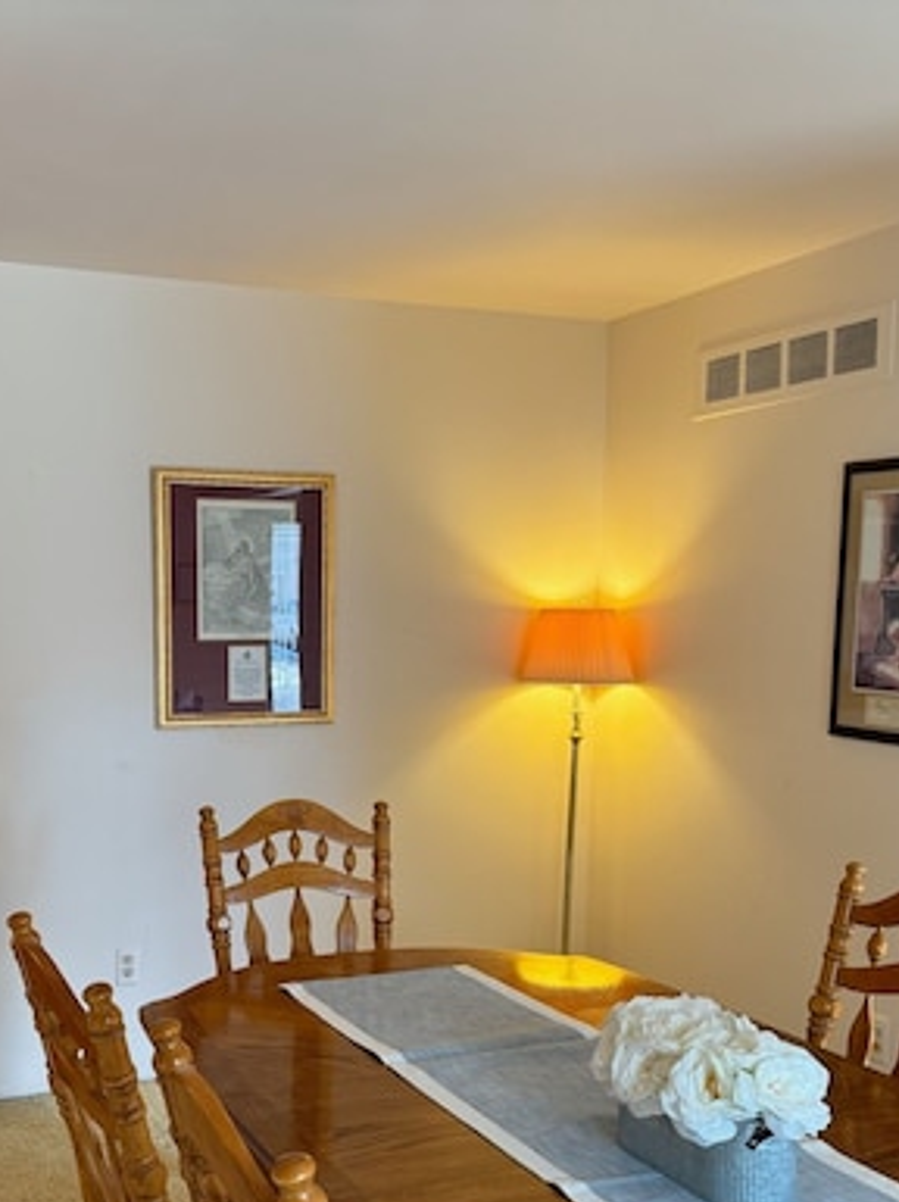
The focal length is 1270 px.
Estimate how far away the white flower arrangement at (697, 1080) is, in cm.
141.6
